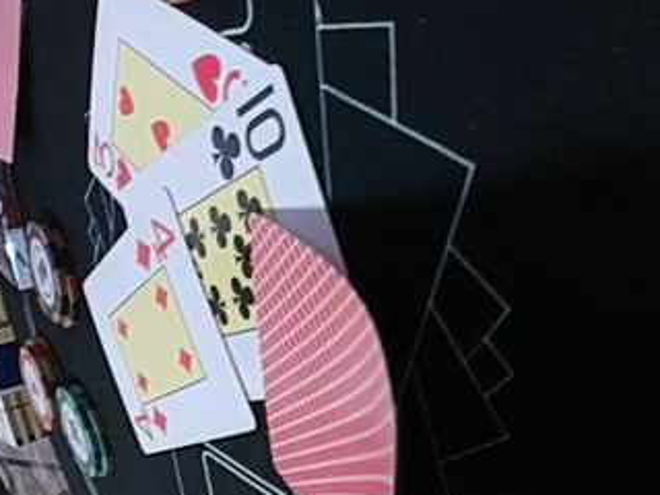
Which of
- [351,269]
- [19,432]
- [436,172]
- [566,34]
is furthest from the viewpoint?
[19,432]

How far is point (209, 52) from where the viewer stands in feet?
0.475

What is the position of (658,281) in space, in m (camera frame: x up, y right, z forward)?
(-0.004, 0.040, 0.080)

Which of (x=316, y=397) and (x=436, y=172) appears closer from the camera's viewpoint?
(x=436, y=172)

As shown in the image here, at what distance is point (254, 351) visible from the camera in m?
0.157

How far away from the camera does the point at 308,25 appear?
0.119 metres

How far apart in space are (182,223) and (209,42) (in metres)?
0.046

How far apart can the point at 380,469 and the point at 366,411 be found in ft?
0.034

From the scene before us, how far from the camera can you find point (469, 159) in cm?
9.9

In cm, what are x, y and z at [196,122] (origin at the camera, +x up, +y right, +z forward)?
(2.8, -3.0, 15.5)

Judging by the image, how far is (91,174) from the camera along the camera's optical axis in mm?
212

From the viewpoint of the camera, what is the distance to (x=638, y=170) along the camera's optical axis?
79 millimetres

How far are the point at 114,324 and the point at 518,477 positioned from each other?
155mm

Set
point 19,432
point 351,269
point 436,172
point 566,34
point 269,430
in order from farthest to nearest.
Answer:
point 19,432 > point 269,430 > point 351,269 > point 436,172 > point 566,34

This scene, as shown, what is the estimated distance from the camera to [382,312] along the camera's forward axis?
0.396 ft

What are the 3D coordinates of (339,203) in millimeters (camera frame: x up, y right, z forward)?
(8, 2, 123)

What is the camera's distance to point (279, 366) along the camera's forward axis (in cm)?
14.3

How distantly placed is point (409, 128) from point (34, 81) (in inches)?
7.40

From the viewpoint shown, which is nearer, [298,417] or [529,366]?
[529,366]

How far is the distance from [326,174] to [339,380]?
3.7cm

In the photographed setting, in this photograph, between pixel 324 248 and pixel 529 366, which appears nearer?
pixel 529 366

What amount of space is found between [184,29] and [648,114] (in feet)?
0.353

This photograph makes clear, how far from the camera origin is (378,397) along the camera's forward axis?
0.380 ft
